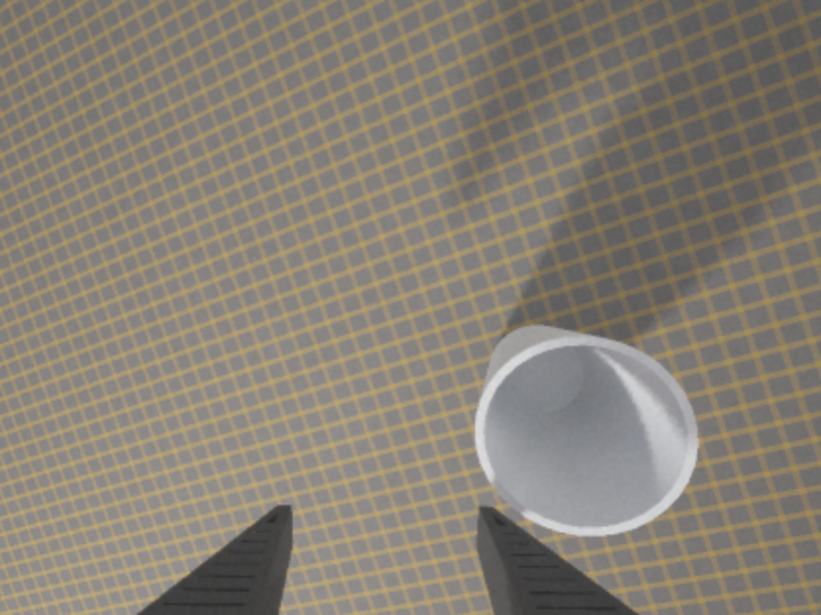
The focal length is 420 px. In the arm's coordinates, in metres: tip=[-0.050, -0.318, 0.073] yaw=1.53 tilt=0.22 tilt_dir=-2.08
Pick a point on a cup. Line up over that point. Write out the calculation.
Cup: at (584, 431)
Where the gripper would land: (413, 419)
Offset right in the image ~ 0.083 m
Offset up in the image ~ 0.012 m, ignoring height (the point only appears below the landing spot because of the viewpoint)
Image right, in the arm's axes = (cos(yaw), sin(yaw)) = (cos(1.53), sin(1.53)) = (0.041, 0.999)
Image up, in the arm's axes = (-sin(yaw), cos(yaw)) = (-0.999, 0.041)
Move = offset right * image right + offset up * image up = 0.083 * (0.041, 0.999) + 0.012 * (-0.999, 0.041) = (-0.009, 0.083) m
Target = tip + move = (-0.050, -0.318) + (-0.009, 0.083) = (-0.059, -0.235) m
Length of the move = sqrt((-0.009)**2 + 0.083**2) = 0.083 m
Lined up before moving (within 0.02 m)? 0.083 >= 0.02, so no
